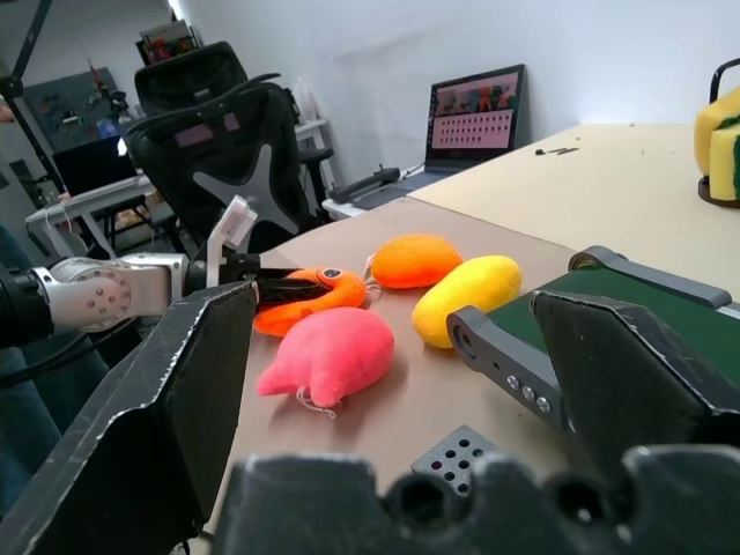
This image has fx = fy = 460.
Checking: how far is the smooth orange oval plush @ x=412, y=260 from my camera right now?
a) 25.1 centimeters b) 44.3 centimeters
b
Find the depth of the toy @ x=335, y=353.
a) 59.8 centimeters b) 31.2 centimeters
b
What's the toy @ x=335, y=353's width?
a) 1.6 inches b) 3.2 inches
b
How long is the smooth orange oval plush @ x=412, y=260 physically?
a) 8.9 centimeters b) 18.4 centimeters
a
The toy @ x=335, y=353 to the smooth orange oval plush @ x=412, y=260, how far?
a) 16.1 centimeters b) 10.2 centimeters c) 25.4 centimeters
a
